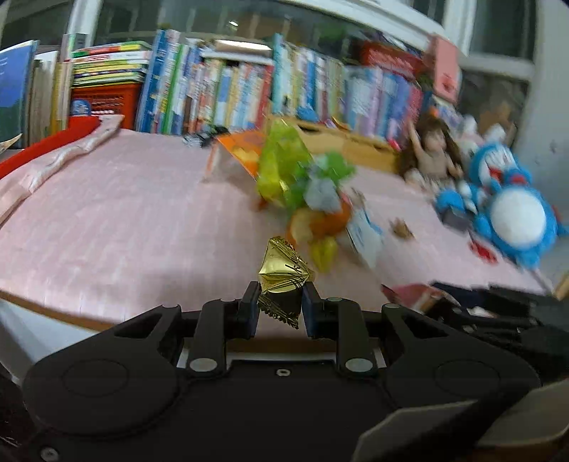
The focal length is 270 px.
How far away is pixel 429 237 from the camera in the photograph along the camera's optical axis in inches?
16.78

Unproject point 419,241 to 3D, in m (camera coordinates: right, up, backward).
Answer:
(0.228, -0.027, -0.401)

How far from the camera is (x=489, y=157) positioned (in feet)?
1.710

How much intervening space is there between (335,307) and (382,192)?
53.2 cm

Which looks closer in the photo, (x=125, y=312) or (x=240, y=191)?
(x=125, y=312)

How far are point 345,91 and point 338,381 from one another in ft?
2.707

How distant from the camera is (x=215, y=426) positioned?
39 millimetres

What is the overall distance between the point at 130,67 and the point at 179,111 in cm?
19.8

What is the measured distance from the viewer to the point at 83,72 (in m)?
0.483

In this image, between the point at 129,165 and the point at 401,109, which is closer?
the point at 129,165

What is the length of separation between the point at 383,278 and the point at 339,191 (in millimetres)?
115

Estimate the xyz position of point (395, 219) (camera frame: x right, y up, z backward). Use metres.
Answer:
(0.208, 0.010, -0.460)

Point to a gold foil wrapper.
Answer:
[282,280]

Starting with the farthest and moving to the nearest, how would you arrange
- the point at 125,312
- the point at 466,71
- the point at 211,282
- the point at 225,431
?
the point at 466,71 > the point at 211,282 > the point at 125,312 > the point at 225,431

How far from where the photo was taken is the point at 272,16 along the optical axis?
75.2cm

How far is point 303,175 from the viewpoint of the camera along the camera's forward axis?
1.104ft

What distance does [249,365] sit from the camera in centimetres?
6.1

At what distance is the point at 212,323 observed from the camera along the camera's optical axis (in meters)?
0.080
